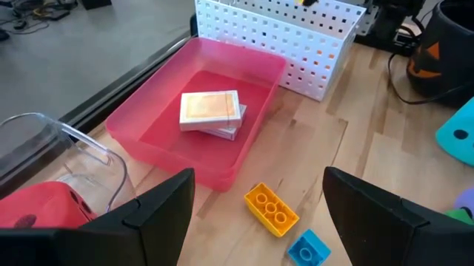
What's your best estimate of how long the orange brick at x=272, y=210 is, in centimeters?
Somewhere around 6.6 centimeters.
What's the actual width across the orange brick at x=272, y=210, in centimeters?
Close to 3.8 centimeters.
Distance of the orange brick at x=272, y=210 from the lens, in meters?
The orange brick at x=272, y=210 sits about 0.293 meters away.
